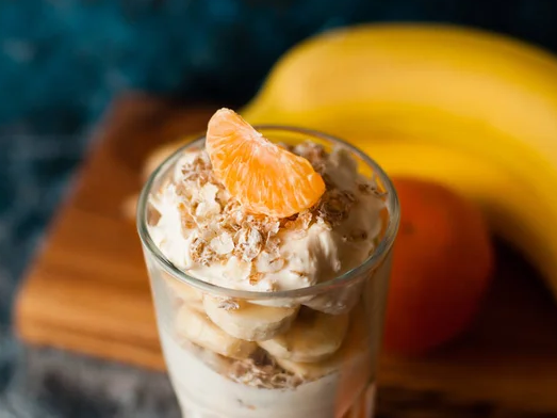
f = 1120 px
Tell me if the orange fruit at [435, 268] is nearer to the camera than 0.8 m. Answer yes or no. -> Yes
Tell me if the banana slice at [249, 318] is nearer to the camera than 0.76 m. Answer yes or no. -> Yes
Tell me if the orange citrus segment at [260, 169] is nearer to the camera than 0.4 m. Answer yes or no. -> Yes
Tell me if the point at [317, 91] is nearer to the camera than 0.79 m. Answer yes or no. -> Yes
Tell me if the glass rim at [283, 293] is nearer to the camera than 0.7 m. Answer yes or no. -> Yes
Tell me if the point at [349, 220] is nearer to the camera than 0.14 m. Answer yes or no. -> No
